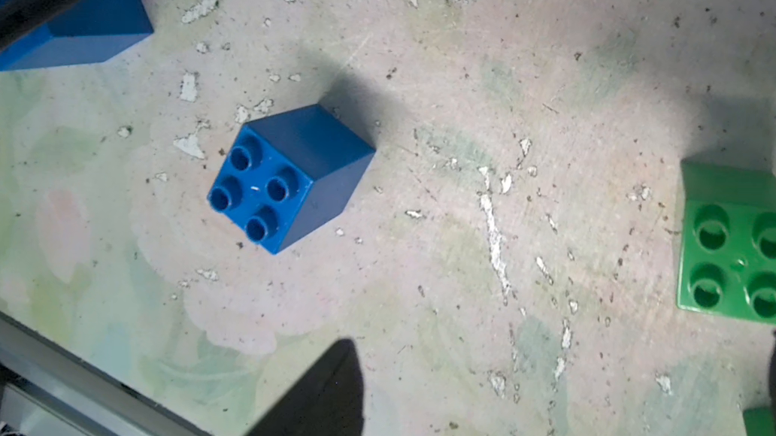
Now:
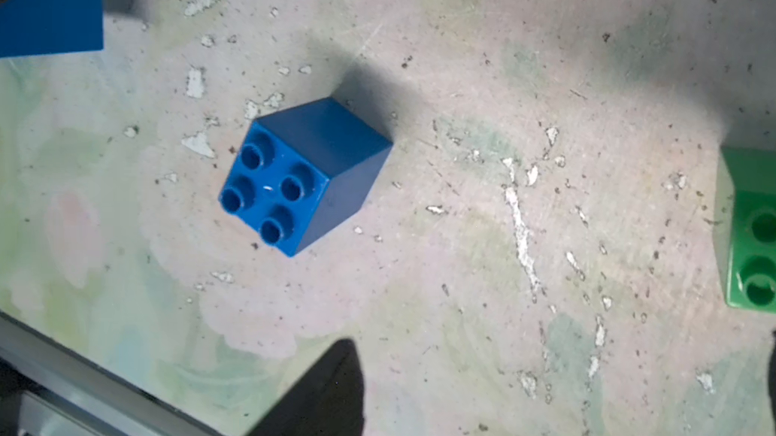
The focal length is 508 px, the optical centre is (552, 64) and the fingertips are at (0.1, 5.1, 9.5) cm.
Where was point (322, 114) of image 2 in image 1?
[310, 120]
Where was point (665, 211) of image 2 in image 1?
[629, 221]
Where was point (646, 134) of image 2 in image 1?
[612, 148]
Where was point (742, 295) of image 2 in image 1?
[690, 298]
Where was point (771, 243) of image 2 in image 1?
[717, 251]
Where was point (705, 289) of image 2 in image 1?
[665, 295]
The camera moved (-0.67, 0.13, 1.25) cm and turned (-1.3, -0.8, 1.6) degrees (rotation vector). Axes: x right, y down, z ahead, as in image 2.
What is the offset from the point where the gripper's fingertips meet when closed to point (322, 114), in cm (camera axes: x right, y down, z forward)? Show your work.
In image 1: (310, 120)
Lens distortion: small
Without the rotation = (310, 120) rotated by (1.3, 0.8, -1.6) degrees = (321, 115)
Parallax in x = 321 − 322 = -1 px, too small to triangulate
Estimated depth ≈ 18.4 cm
Right of the camera = (x − centre x) × depth ÷ focal length = (322 − 552) × 18.4 ÷ 508 = -8.3 cm
Down from the camera = (y − centre y) × depth ÷ focal length = (114 − 64) × 18.4 ÷ 508 = 1.8 cm
From the fingertips = (right, down, depth) − fingertips = (-8.3, 1.8, 18.4) − (0.1, 5.1, 9.5) = (-8.4, -3.3, 8.9) cm
Between the fingers? no
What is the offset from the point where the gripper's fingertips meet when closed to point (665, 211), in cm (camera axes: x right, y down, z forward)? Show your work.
In image 1: (629, 221)
Lens distortion: small
Without the rotation = (629, 221) rotated by (1.3, 0.8, -1.6) degrees = (640, 207)
Parallax in x = 640 − 665 = -25 px
Pixels from centre = 640 − 552 = 88 px
Depth = (focal length × move right − pixels from centre × move ahead) ÷ parallax = (508 × (-0.67) − 88 × 1.25) ÷ (-25) = (-340.36 − 110) ÷ (-25) = -450.36 ÷ (-25) = 18.0 cm
Right of the camera ≈ 4.0 cm
Down from the camera ≈ 4.9 cm
From the fingertips = (right, down, depth) − fingertips = (4.0, 4.9, 18.0) − (0.1, 5.1, 9.5) = (3.9, -0.2, 8.5) cm
Between the fingers? no
